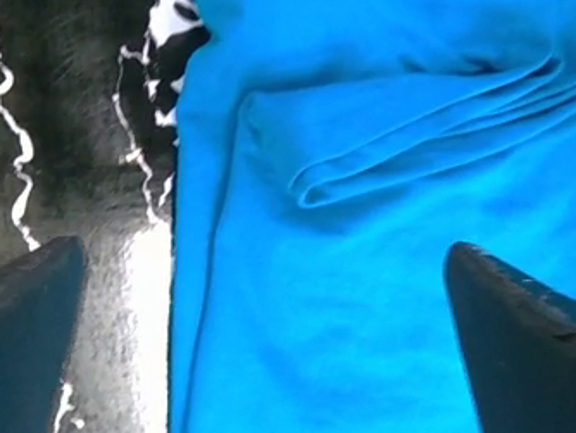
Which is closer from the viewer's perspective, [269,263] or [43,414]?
[43,414]

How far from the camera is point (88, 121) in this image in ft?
0.750

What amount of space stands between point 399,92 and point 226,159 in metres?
0.065

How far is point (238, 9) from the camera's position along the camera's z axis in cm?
22.5

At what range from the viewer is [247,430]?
0.255 m

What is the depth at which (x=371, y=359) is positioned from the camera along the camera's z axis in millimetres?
268

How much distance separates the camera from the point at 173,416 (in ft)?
0.833

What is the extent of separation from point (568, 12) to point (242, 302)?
179 millimetres

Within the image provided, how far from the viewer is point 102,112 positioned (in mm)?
229

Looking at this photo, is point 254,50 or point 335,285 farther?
point 335,285

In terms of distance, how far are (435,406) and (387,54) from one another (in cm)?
14.5

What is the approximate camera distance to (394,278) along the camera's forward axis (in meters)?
0.264

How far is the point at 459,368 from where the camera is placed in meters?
0.285

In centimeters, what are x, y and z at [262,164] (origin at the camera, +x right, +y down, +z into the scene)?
(-0.9, -1.8, 23.7)

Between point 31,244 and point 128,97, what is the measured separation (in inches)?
2.39

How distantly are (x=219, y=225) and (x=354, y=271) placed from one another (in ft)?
0.181

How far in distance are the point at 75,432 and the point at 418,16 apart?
0.200 m

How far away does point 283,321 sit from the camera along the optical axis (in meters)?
0.251

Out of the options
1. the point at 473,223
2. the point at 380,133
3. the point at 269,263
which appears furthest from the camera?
the point at 473,223

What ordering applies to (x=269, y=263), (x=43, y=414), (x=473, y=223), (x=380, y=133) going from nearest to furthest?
(x=43, y=414), (x=380, y=133), (x=269, y=263), (x=473, y=223)

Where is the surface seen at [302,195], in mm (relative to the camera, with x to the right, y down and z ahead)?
(5, -7, 220)

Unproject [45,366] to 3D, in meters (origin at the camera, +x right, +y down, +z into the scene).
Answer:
(-0.046, 0.028, 0.127)

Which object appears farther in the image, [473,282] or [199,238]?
[199,238]
